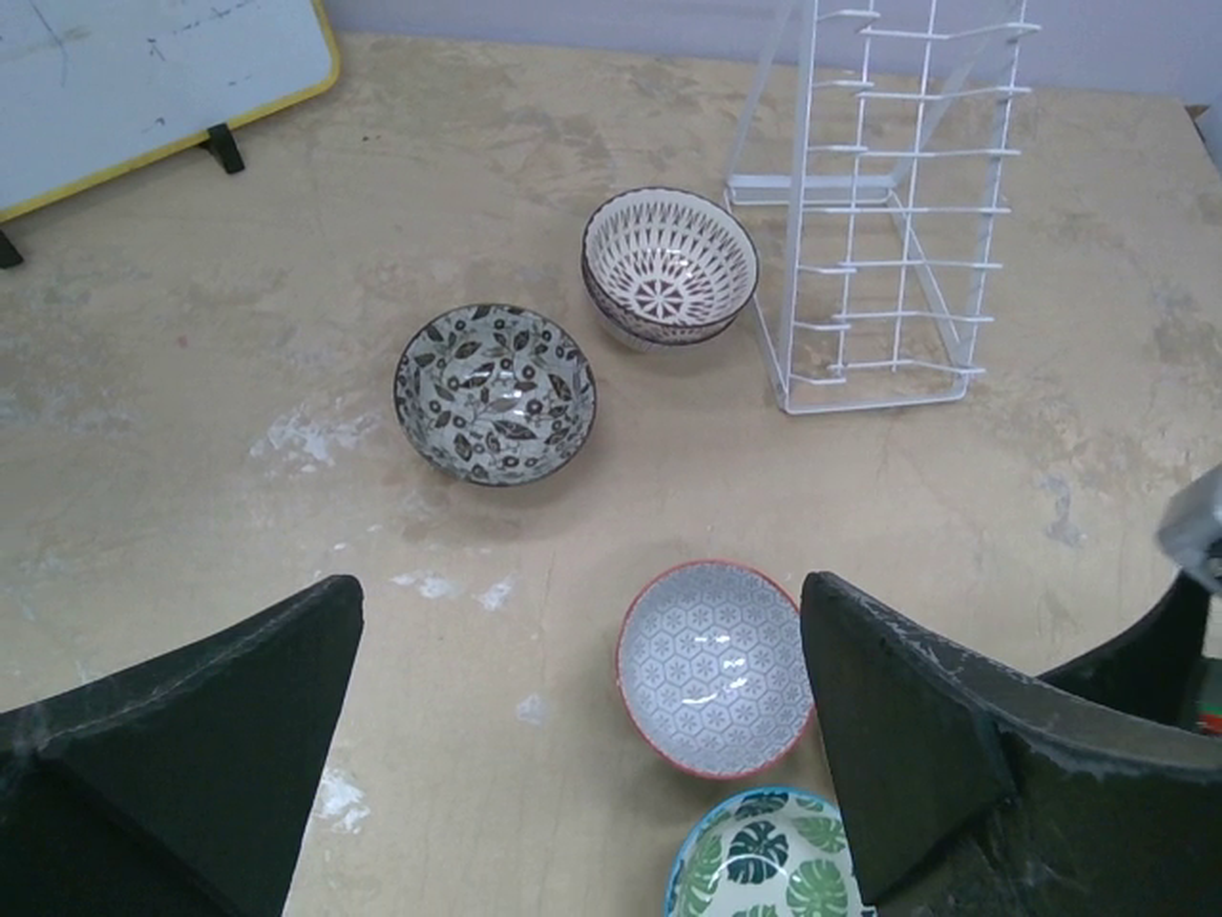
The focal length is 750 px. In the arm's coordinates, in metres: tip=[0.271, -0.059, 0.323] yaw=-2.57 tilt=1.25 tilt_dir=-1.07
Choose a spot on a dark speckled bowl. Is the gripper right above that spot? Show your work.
Dark speckled bowl: pixel (493, 383)
Where the gripper would land: (490, 717)
Error right in the picture: about -0.011 m
Error up in the picture: about 0.205 m
Picture right, in the arm's axes = (cos(yaw), sin(yaw)) = (cos(-2.57), sin(-2.57)) = (-0.841, -0.541)
Picture up, in the arm's axes = (-sin(yaw), cos(yaw)) = (0.541, -0.841)
Move = error right * picture right + error up * picture up = -0.011 * (-0.841, -0.541) + 0.205 * (0.541, -0.841) = (0.120, -0.166) m
Target = tip + move = (0.271, -0.059) + (0.120, -0.166) = (0.391, -0.225) m
Length of the move = sqrt(0.120^2 + (-0.166)^2) = 0.205 m
Lined up (within 0.02 m)? 0.205 >= 0.02, so no
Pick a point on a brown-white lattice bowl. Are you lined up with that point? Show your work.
Brown-white lattice bowl: pixel (669, 258)
Where the gripper would land: (490, 717)
Error right in the picture: about 0.103 m
Error up in the picture: about 0.304 m
Picture right, in the arm's axes = (cos(yaw), sin(yaw)) = (cos(-2.57), sin(-2.57)) = (-0.841, -0.541)
Picture up, in the arm's axes = (-sin(yaw), cos(yaw)) = (0.541, -0.841)
Move = error right * picture right + error up * picture up = 0.103 * (-0.841, -0.541) + 0.304 * (0.541, -0.841) = (0.078, -0.311) m
Target = tip + move = (0.271, -0.059) + (0.078, -0.311) = (0.349, -0.370) m
Length of the move = sqrt(0.078^2 + (-0.311)^2) = 0.321 m
Lined up (within 0.02 m)? 0.321 >= 0.02, so no
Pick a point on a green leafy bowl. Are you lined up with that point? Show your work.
Green leafy bowl: pixel (766, 854)
Where the gripper would land: (490, 717)
Error right in the picture: about 0.159 m
Error up in the picture: about -0.074 m
Picture right, in the arm's axes = (cos(yaw), sin(yaw)) = (cos(-2.57), sin(-2.57)) = (-0.841, -0.541)
Picture up, in the arm's axes = (-sin(yaw), cos(yaw)) = (0.541, -0.841)
Move = error right * picture right + error up * picture up = 0.159 * (-0.841, -0.541) + (-0.074) * (0.541, -0.841) = (-0.174, -0.024) m
Target = tip + move = (0.271, -0.059) + (-0.174, -0.024) = (0.097, -0.083) m
Length of the move = sqrt((-0.174)^2 + (-0.024)^2) = 0.176 m
Lined up (within 0.02 m)? 0.176 >= 0.02, so no
